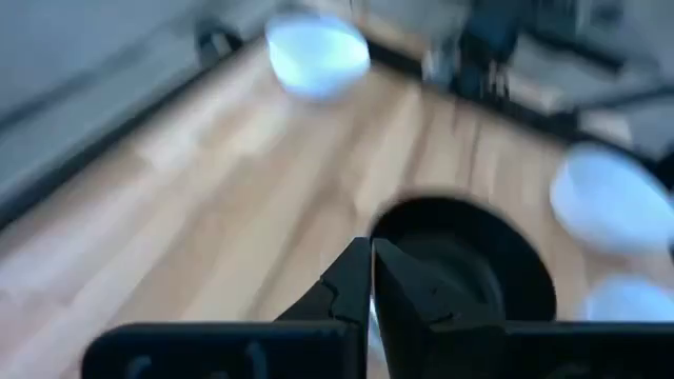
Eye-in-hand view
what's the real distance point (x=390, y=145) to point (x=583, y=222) 27.5 cm.
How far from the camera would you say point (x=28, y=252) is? 30.2 cm.
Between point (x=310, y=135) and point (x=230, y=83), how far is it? 14.8 cm.
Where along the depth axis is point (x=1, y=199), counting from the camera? 31.3 cm.
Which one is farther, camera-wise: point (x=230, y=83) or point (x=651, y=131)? Point (x=651, y=131).
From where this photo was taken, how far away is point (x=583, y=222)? 44.3 cm.
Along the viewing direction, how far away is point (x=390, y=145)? 50.0 cm.
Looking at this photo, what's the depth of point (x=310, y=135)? 47.5 cm.
